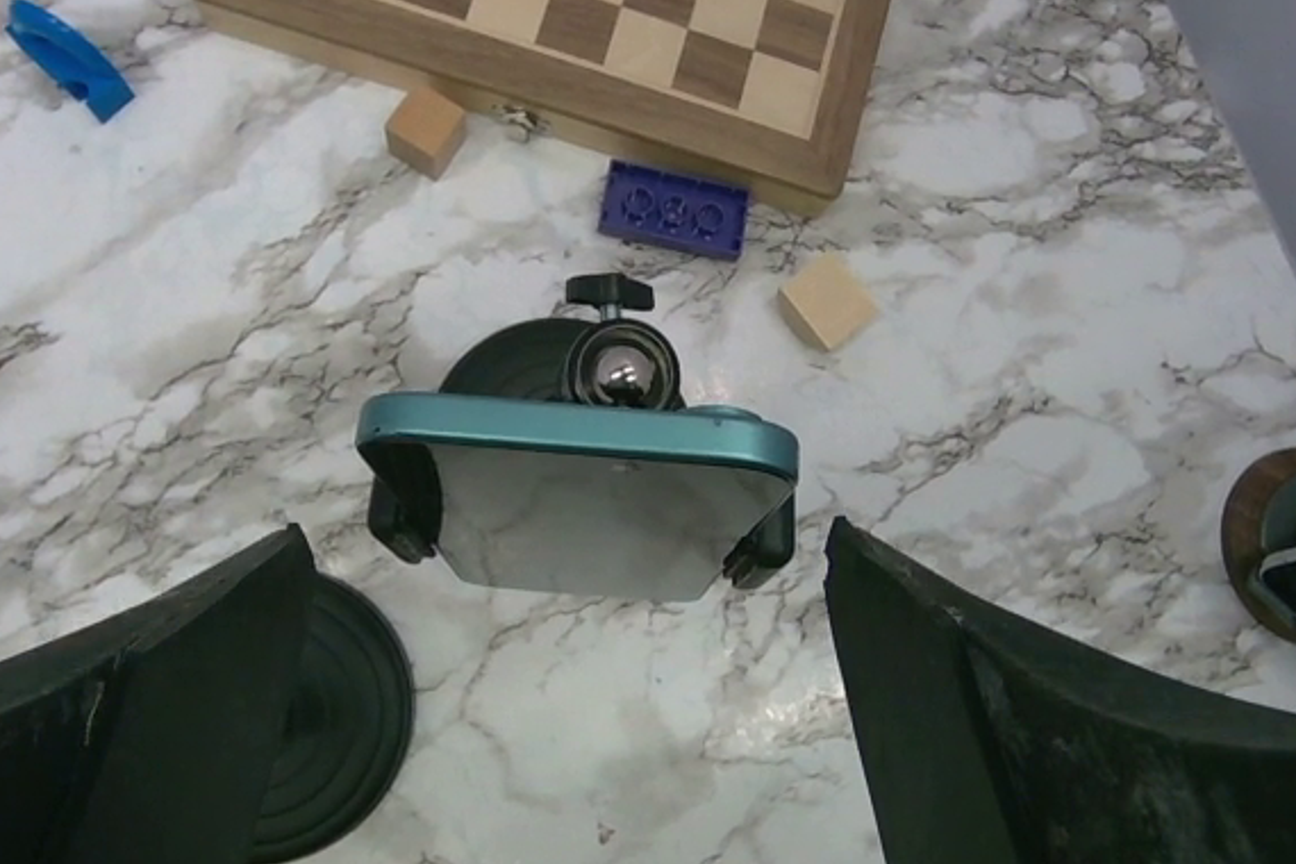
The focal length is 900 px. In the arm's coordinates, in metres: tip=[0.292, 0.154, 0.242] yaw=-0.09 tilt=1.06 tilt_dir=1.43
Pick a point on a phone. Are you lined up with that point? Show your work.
Phone: pixel (580, 485)
Spot straight below the gripper: (552, 574)
Offset right in the picture ≈ 0.004 m
Offset up in the picture ≈ 0.014 m
Picture right, in the arm's axes = (cos(yaw), sin(yaw)) = (cos(-0.09), sin(-0.09)) = (0.996, -0.090)
Picture up, in the arm's axes = (-sin(yaw), cos(yaw)) = (0.090, 0.996)
Move = offset right × picture right + offset up × picture up = 0.004 × (0.996, -0.090) + 0.014 × (0.090, 0.996) = (0.005, 0.014) m
Target = tip + move = (0.292, 0.154) + (0.005, 0.014) = (0.297, 0.168) m
Length of the move = √(0.005² + 0.014²) = 0.015 m
Lined up (within 0.02 m)? 0.015 < 0.02, so yes
